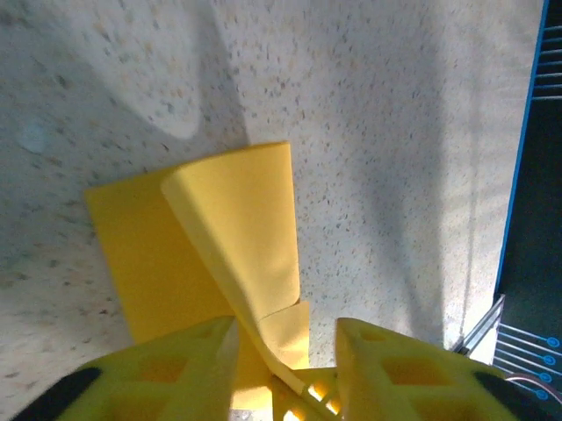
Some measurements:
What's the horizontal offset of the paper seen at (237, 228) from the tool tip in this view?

The off-center distance of the paper seen at (237, 228) from the gripper centerline is 2.3 centimetres to the left.

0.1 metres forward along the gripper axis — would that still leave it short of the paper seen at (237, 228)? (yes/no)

no

